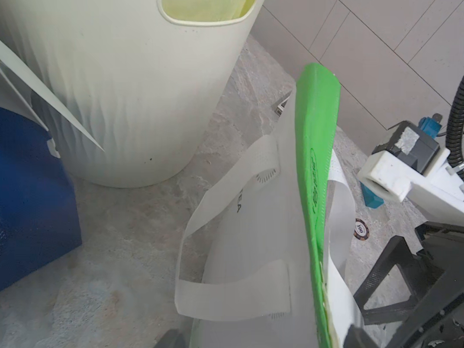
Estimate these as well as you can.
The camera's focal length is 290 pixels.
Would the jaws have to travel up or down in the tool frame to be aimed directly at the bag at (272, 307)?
Down.
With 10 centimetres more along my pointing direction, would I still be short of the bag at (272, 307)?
No.
